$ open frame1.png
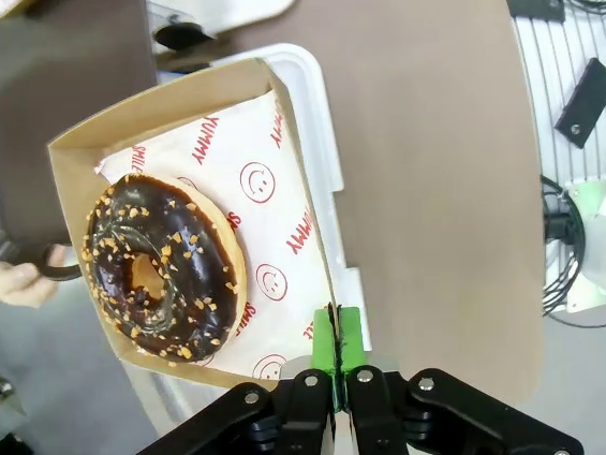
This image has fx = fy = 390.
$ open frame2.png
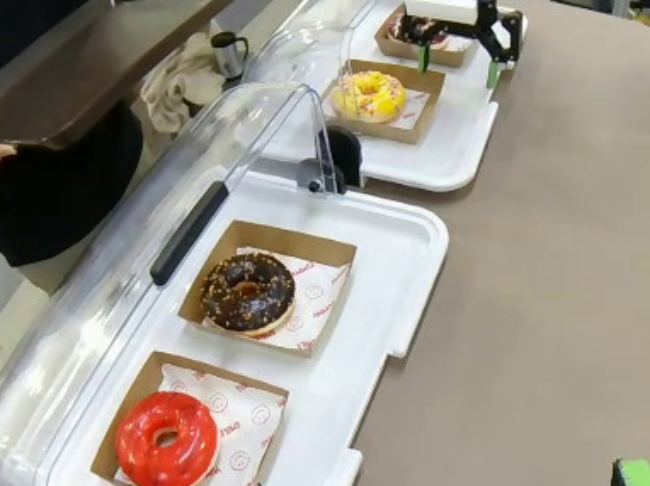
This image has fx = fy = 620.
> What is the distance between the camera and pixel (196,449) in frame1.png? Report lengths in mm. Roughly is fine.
Roughly 80 mm from the viewpoint.
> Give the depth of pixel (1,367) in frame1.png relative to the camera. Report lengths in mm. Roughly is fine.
About 2359 mm.
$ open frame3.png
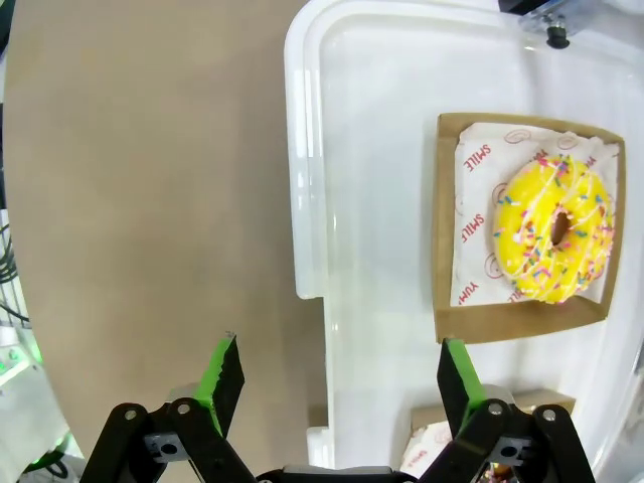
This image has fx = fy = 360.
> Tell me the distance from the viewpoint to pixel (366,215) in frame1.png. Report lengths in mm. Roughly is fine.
Its depth is about 478 mm.
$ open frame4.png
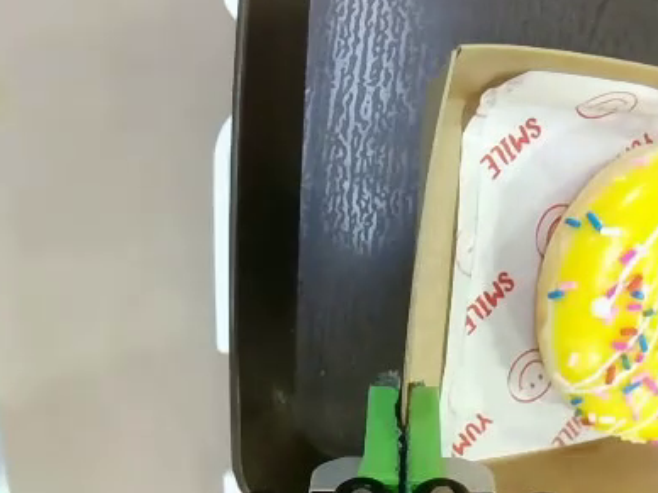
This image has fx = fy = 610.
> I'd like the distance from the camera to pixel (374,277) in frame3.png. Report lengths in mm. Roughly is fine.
I'd say 224 mm.
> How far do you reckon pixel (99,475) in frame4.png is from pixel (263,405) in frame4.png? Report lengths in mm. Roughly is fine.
I'd say 182 mm.
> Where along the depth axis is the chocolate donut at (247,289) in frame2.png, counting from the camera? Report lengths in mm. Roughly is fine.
The camera is 605 mm from the chocolate donut at (247,289) in frame2.png.
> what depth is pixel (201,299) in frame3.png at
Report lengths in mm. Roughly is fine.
I'd estimate 232 mm.
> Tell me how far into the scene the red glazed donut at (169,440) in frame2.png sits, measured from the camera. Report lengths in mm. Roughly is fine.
It's about 510 mm away.
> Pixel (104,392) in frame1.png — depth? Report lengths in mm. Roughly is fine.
It's 2058 mm away.
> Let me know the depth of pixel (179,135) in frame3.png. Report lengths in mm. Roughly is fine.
It's about 209 mm away.
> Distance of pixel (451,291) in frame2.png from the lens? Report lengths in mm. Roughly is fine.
Depth: 614 mm.
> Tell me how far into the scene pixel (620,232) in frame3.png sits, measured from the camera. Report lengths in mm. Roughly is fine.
191 mm, roughly.
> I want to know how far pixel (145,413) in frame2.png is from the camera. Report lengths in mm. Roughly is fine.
Looks like 514 mm.
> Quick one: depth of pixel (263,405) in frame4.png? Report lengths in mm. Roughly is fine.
Looks like 442 mm.
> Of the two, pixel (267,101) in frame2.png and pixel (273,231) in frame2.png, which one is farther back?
That would be pixel (273,231) in frame2.png.
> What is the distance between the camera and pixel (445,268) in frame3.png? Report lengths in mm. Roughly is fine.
About 220 mm from the camera.
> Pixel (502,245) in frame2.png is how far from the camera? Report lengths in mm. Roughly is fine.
The depth is 648 mm.
